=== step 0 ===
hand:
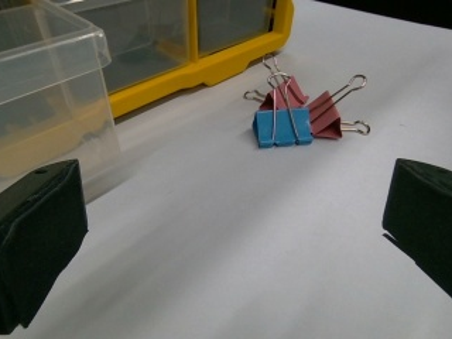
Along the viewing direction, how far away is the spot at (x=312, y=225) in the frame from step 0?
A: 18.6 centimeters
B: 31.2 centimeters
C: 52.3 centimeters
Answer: A
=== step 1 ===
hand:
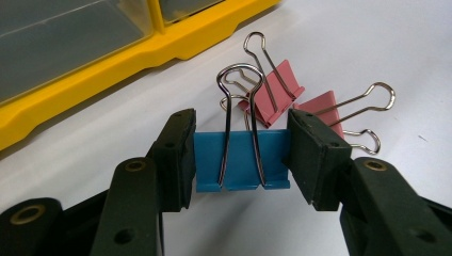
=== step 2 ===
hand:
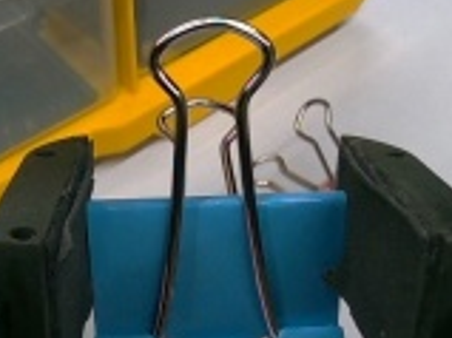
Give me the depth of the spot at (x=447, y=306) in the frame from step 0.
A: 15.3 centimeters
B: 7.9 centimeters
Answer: A
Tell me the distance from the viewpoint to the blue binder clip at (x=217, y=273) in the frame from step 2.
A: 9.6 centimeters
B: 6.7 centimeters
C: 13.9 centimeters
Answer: A
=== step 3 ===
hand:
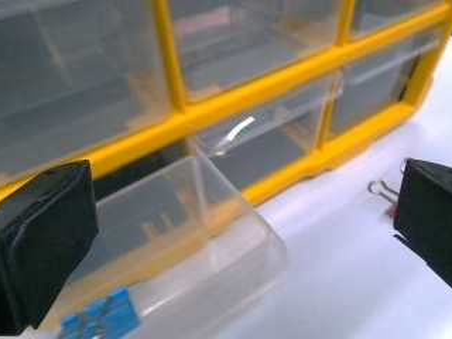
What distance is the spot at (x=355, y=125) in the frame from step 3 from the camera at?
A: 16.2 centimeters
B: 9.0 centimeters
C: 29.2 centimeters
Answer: C
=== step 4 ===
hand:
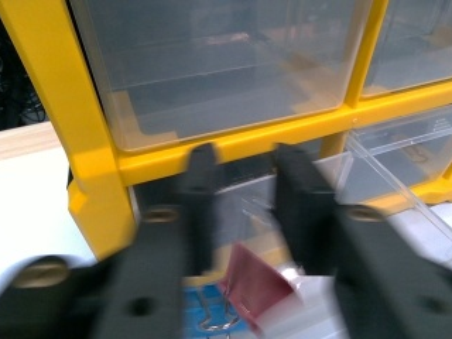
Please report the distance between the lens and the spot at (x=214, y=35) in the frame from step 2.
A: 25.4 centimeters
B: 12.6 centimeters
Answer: A
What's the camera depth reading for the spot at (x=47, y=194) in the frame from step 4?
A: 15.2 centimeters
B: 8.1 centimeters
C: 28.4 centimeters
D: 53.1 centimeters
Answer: C
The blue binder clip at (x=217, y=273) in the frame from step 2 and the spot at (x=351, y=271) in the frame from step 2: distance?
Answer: 2.1 centimeters
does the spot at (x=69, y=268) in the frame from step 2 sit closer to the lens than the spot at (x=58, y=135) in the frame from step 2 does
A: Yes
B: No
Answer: A
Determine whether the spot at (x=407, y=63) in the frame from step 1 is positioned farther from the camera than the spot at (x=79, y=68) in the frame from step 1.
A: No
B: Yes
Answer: B
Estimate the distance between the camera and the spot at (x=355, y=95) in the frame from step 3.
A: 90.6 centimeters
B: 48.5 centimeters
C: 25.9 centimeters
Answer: C
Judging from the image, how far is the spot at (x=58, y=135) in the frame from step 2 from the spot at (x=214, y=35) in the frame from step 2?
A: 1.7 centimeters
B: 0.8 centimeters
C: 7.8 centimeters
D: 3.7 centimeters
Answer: C
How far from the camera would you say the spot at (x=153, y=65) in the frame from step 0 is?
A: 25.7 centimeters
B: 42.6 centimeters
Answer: A
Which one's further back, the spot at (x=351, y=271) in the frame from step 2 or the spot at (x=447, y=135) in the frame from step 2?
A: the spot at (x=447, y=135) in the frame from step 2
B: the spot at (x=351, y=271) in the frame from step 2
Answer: A
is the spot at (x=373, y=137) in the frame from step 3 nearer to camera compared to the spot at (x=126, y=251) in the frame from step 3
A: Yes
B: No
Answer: B
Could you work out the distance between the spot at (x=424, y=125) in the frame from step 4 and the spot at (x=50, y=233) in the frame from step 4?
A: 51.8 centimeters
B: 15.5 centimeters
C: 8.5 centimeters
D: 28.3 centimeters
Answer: D
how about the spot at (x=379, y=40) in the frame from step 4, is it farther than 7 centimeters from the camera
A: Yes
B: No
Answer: A
